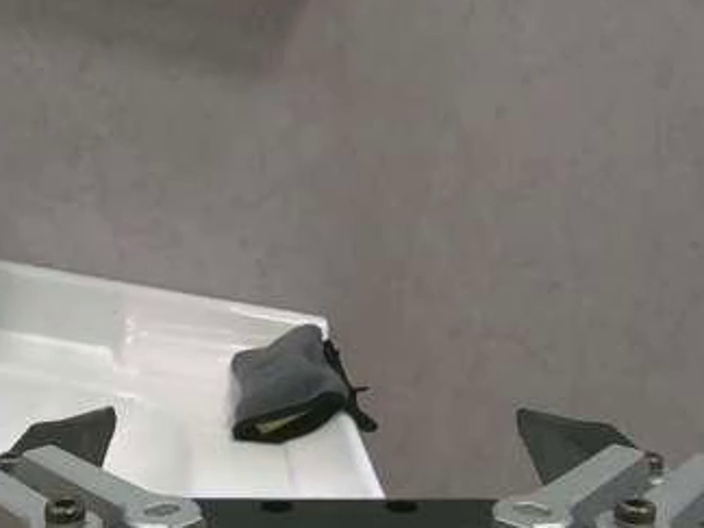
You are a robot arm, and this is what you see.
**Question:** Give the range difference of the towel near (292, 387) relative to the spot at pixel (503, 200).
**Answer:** -186 mm.

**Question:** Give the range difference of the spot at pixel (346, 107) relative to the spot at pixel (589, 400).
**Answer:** -134 mm.

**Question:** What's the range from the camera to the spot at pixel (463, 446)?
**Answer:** 1018 mm.

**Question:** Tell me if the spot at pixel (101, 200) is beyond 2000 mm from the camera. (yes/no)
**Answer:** No.

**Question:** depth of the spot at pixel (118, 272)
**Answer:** 893 mm.

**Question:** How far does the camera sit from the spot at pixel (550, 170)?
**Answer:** 946 mm.

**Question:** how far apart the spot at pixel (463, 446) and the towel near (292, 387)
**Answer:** 332 mm.

